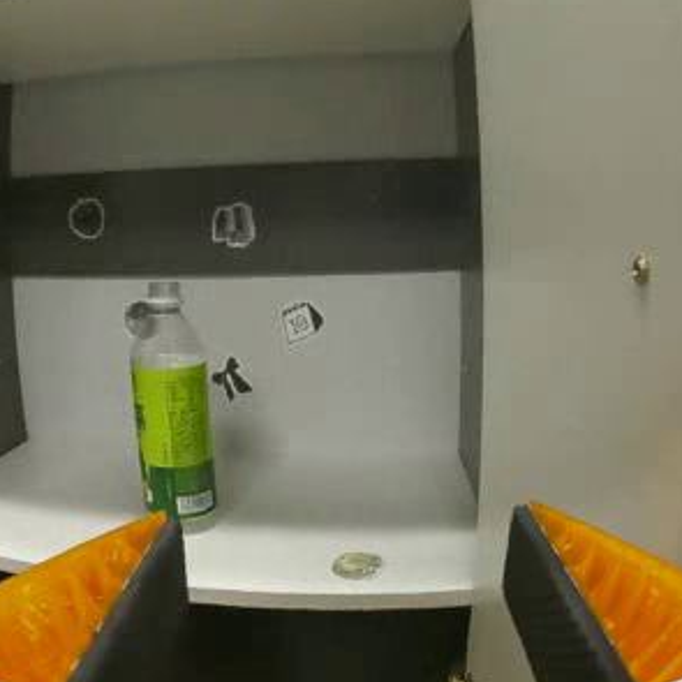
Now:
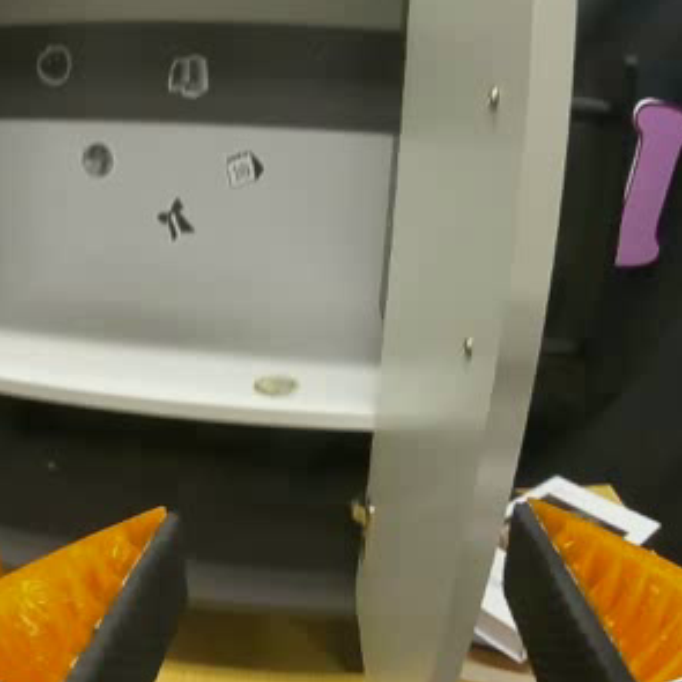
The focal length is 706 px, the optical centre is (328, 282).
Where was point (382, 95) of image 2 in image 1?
[451, 224]
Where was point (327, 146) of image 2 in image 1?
[390, 290]
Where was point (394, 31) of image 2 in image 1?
[454, 153]
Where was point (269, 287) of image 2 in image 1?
[342, 445]
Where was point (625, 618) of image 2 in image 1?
on the gripper
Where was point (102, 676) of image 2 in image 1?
on the gripper
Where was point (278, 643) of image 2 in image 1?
out of view
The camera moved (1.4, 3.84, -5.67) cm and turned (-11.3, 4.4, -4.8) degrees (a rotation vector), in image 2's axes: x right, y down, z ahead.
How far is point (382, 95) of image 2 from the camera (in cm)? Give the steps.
In image 1: (451, 224)
Lens distortion: too large to triangulate
Depth by eye ≈ 69.0 cm
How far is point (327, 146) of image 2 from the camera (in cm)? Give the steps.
In image 1: (390, 290)
Lens distortion: too large to triangulate
Depth by eye ≈ 70.6 cm
